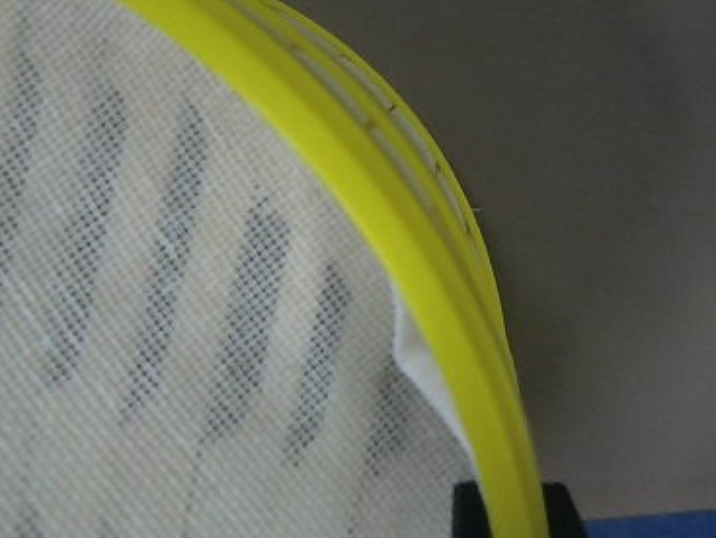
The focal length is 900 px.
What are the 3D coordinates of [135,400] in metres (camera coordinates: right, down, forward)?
(-0.039, 0.023, 0.166)

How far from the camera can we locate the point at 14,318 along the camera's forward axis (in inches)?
6.58

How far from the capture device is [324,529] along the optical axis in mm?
163

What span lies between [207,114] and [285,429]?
0.06m

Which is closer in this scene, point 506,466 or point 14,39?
point 506,466

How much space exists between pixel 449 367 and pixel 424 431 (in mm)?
39

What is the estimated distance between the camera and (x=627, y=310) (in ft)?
0.79

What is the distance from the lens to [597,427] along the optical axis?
24.7cm

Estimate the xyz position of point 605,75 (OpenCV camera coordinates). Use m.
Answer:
(0.064, -0.050, 0.227)

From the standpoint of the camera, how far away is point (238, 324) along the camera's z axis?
6.40 inches

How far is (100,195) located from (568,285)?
0.421 ft

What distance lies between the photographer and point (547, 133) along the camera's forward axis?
231mm

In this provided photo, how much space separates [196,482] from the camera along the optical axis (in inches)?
6.50

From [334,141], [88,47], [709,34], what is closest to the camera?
[334,141]

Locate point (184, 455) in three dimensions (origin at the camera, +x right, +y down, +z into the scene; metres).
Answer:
(-0.030, 0.033, 0.165)

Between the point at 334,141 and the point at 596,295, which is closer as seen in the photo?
the point at 334,141

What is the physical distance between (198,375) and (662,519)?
0.15 meters

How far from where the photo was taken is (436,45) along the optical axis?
0.752 ft

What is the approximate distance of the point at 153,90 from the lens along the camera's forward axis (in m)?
0.15

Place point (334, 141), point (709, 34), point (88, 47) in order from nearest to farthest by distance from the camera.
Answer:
point (334, 141) < point (88, 47) < point (709, 34)

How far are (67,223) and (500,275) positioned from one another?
0.386ft

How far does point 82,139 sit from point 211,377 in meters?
0.05

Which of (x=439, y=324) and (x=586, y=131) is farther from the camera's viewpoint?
(x=586, y=131)
